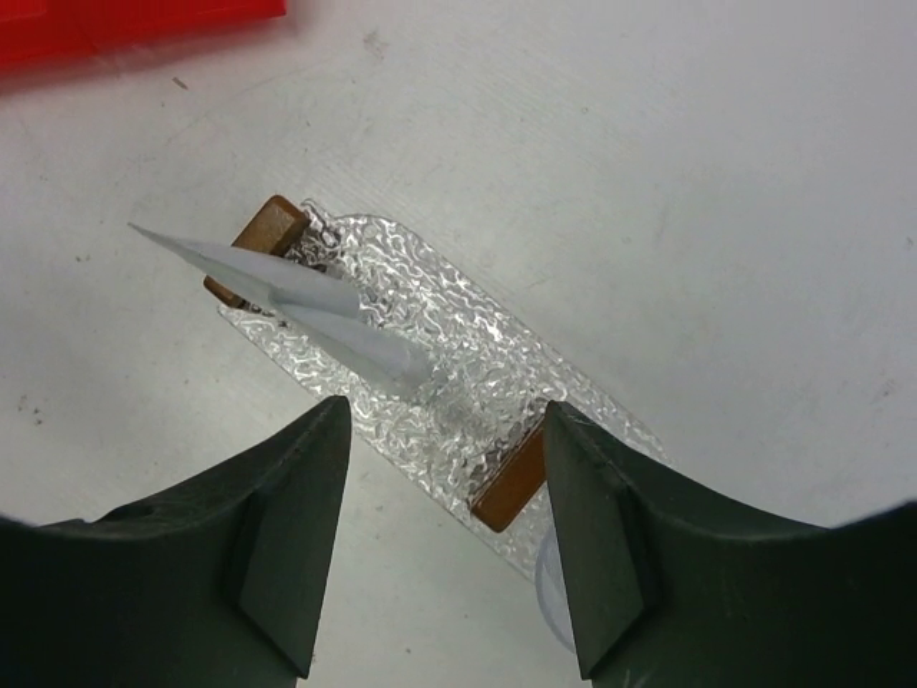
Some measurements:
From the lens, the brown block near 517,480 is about 263 millimetres away.
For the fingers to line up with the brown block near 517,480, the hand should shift 32 millimetres right.
